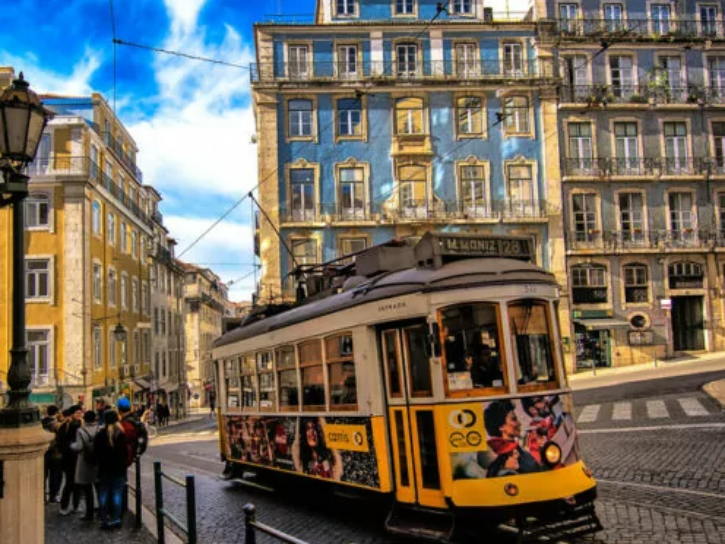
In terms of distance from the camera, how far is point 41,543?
500 centimetres

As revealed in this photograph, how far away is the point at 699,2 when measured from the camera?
3964 cm

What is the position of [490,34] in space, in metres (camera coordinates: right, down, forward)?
(6.43, -12.09, 35.91)

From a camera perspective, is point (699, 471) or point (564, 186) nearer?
point (699, 471)

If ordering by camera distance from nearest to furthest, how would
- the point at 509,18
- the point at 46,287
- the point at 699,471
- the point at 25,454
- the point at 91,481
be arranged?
the point at 25,454
the point at 91,481
the point at 699,471
the point at 46,287
the point at 509,18

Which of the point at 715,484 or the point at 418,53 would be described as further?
the point at 418,53

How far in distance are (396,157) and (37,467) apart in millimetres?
30409

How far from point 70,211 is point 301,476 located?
27.2 metres

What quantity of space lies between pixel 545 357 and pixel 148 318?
134 ft

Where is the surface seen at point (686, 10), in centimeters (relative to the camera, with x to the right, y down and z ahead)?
(1753, -1417, 3939)

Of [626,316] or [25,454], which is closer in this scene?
[25,454]

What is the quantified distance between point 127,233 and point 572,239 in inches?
1010

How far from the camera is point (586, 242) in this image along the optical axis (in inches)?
1404

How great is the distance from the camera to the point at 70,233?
32.0 metres

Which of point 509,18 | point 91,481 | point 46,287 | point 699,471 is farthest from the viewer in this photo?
point 509,18

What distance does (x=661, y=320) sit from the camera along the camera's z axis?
3536 cm

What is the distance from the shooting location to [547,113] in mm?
35763

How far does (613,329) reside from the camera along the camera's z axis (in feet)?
115

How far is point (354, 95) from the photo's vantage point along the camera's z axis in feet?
112

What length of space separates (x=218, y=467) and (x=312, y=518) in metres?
6.91

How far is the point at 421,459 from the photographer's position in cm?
712

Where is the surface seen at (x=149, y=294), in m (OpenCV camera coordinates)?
(-14.78, 1.57, 45.77)

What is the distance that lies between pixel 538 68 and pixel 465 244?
31048 mm
